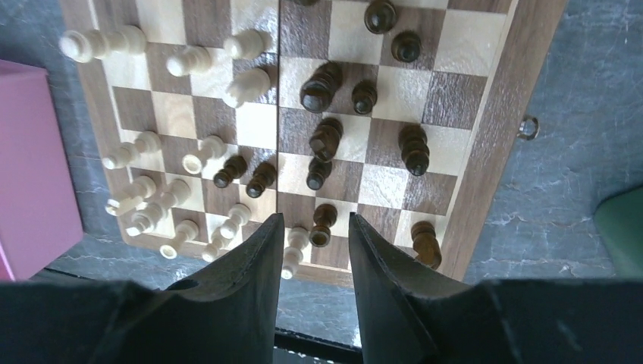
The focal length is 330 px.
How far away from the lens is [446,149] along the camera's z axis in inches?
7.89

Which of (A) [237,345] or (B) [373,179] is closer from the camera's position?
(A) [237,345]

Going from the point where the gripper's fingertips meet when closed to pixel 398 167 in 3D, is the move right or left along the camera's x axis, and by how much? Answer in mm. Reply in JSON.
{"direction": "right", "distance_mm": 53}

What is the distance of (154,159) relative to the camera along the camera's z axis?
0.797 ft

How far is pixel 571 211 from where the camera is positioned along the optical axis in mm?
229

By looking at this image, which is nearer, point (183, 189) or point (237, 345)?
point (237, 345)

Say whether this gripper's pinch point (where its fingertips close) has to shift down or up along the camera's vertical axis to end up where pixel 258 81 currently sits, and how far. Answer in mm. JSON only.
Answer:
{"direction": "up", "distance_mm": 75}

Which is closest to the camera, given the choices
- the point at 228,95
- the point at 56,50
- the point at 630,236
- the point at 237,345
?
the point at 237,345

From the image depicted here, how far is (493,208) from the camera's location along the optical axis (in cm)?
23.9

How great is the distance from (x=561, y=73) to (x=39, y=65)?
36.8 centimetres

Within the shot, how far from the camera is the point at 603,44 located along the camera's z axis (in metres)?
0.182

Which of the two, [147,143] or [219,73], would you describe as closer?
[219,73]

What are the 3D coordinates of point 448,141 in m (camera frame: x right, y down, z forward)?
(0.078, -0.025, 0.198)

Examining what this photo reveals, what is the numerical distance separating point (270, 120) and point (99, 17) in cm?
12.3

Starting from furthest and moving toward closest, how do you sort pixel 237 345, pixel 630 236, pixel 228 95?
pixel 630 236 > pixel 228 95 > pixel 237 345

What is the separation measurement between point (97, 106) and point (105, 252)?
7.12 inches

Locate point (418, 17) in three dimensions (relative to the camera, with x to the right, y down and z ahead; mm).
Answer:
(52, -87, 170)

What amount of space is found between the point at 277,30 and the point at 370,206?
0.126m

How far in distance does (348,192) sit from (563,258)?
0.175 m

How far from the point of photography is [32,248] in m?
0.273

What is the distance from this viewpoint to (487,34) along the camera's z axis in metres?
0.169

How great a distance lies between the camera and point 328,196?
23.0 centimetres

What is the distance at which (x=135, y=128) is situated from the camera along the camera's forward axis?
0.234 meters

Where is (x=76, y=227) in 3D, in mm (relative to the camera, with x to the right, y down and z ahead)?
(-237, 44, 316)

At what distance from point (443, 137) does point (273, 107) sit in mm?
106

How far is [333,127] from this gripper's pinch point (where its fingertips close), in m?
0.067

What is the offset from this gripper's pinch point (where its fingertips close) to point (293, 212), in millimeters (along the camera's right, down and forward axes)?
(-18, 4, 92)
